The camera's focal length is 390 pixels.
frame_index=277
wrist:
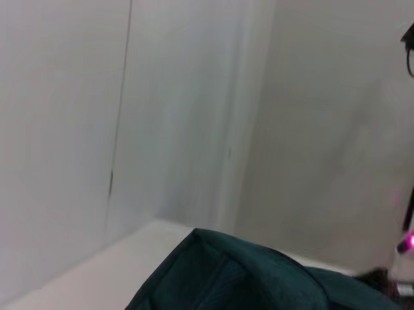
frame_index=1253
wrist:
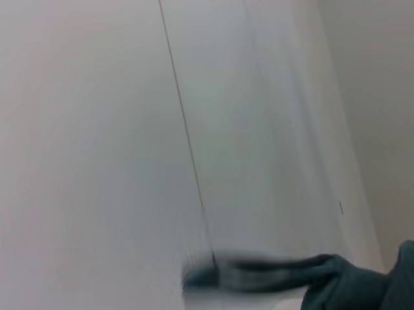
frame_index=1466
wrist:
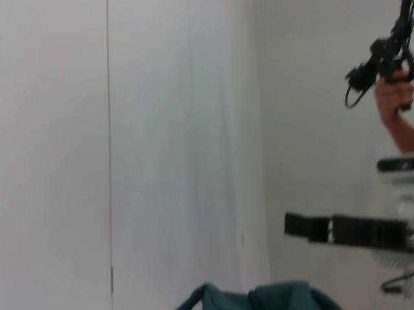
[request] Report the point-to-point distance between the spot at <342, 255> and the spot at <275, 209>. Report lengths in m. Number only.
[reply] 0.32
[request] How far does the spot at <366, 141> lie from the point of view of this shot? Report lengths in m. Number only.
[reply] 1.62
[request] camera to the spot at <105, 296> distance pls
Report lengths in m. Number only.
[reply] 0.65
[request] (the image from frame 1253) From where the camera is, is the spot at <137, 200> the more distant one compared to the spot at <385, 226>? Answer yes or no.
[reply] No.
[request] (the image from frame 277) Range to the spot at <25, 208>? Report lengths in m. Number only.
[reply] 0.49
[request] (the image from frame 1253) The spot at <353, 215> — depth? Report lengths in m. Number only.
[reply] 1.37
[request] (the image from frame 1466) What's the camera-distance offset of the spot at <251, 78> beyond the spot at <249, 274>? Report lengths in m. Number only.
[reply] 0.30
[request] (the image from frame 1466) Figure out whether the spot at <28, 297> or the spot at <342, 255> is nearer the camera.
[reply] spot at <28, 297>
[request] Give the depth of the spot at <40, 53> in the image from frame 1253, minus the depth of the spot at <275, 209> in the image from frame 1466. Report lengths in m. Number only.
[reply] -1.21
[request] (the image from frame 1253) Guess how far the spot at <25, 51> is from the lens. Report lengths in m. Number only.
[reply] 0.47
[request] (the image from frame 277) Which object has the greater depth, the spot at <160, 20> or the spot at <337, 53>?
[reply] spot at <337, 53>
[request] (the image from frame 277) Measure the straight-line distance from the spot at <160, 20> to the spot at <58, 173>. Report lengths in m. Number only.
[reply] 0.34
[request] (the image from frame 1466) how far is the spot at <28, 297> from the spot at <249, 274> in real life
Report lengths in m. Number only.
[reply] 1.00
